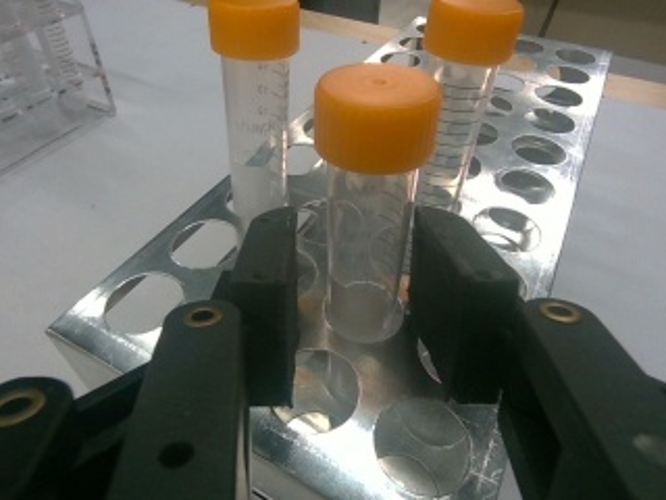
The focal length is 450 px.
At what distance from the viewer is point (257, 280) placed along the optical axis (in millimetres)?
73

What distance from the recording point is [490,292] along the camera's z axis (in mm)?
73

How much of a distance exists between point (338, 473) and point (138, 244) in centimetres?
17.9

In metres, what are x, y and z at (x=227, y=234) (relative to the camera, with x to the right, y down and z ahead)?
(-0.030, -0.004, 0.129)

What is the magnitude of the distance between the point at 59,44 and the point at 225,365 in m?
0.289

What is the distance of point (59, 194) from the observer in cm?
25.0

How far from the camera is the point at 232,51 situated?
10.1cm

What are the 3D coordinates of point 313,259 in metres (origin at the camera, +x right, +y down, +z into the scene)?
(-0.005, 0.002, 0.109)

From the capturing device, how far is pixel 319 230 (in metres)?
0.119

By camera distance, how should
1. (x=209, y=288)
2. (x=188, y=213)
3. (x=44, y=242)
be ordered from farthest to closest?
(x=44, y=242), (x=188, y=213), (x=209, y=288)

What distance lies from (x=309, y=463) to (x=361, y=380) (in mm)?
21

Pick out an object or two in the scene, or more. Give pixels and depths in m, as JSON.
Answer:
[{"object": "metal rack", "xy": [548, 157], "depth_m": 0.156}]

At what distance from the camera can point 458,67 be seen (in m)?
0.104

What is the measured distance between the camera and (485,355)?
0.253 feet

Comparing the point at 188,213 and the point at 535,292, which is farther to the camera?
the point at 188,213

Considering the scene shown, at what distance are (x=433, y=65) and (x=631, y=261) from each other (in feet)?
0.596

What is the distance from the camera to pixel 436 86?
6.5cm

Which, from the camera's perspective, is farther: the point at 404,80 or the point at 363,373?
the point at 363,373
